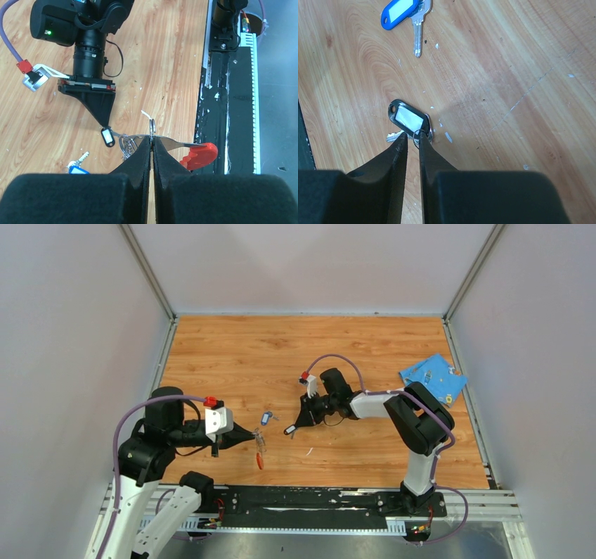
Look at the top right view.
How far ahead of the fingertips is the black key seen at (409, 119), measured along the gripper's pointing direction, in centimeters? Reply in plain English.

The along-axis distance from the fingertips to the black key seen at (409, 119) works out to 2.2 cm.

